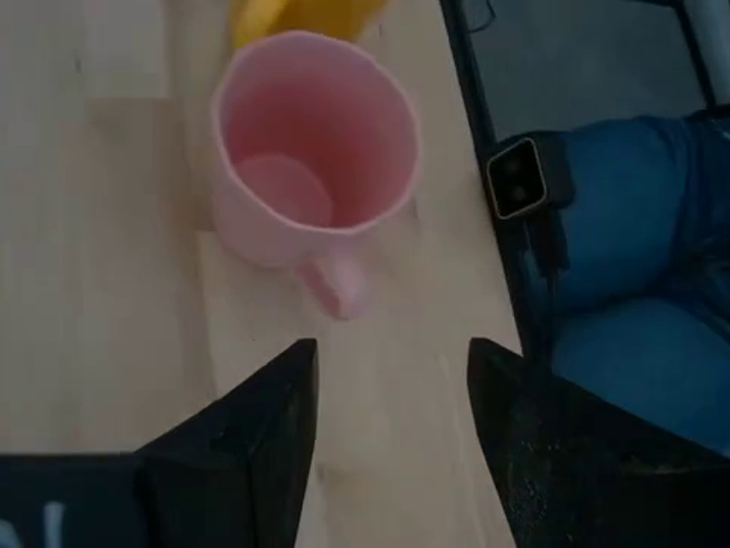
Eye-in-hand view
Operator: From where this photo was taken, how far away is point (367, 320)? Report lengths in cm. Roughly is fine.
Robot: Roughly 30 centimeters.
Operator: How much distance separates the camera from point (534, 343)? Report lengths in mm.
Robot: Roughly 343 millimeters.
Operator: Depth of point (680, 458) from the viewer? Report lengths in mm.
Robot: Roughly 59 millimeters.
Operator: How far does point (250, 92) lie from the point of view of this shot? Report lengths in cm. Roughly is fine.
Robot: Roughly 21 centimeters.
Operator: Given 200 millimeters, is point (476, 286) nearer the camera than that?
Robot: No.
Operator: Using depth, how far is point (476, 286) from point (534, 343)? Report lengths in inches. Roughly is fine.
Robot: Roughly 2 inches.
